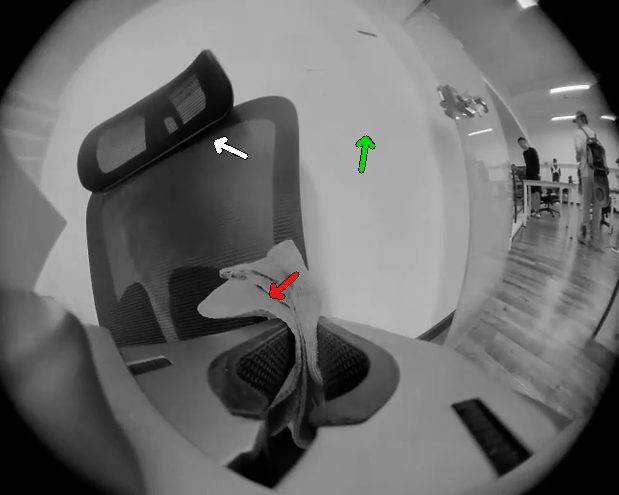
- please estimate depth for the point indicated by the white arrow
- Somewhere near 0.177 m.
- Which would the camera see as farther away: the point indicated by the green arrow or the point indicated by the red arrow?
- I'd go with the point indicated by the green arrow.
